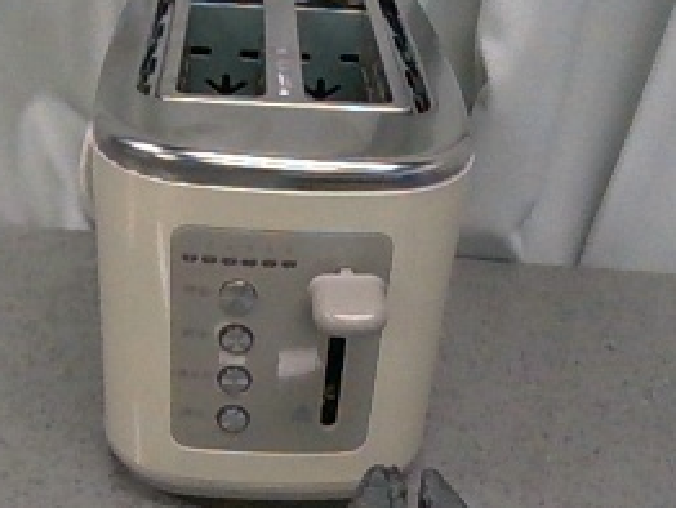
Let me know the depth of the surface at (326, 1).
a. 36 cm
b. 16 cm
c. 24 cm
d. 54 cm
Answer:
d
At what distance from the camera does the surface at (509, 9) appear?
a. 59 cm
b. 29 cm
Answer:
a
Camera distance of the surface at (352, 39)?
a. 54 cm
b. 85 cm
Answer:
a
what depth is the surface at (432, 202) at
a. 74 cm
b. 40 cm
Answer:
b
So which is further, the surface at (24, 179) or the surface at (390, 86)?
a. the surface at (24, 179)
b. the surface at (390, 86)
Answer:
a
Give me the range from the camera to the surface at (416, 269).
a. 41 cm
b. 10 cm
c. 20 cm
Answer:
a
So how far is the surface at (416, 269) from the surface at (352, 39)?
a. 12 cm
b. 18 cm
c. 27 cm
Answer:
b
